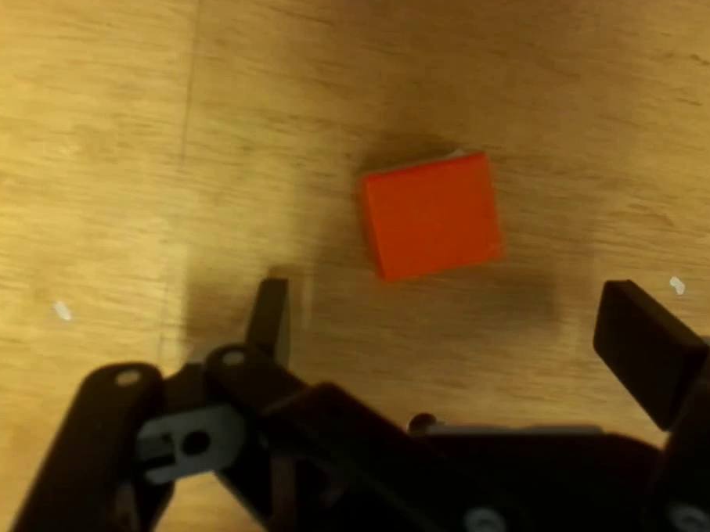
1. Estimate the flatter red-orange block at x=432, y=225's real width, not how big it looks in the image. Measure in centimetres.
3.3 centimetres.
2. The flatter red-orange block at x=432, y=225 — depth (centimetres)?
14.5 centimetres.
